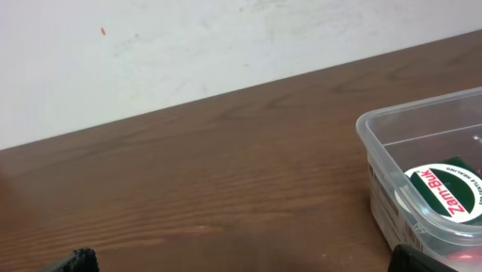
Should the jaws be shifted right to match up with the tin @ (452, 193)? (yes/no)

Yes.

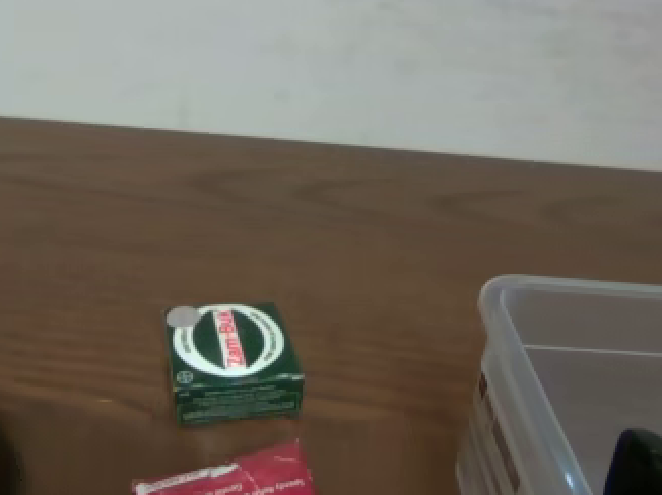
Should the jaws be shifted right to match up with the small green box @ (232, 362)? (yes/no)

No.

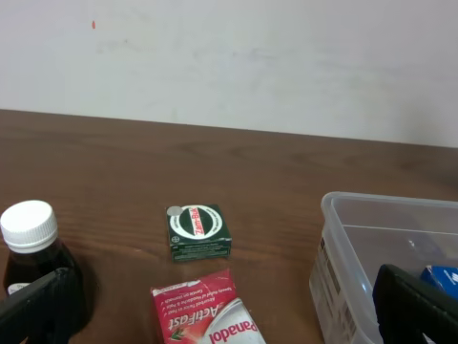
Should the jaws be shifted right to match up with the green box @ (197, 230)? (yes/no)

No.

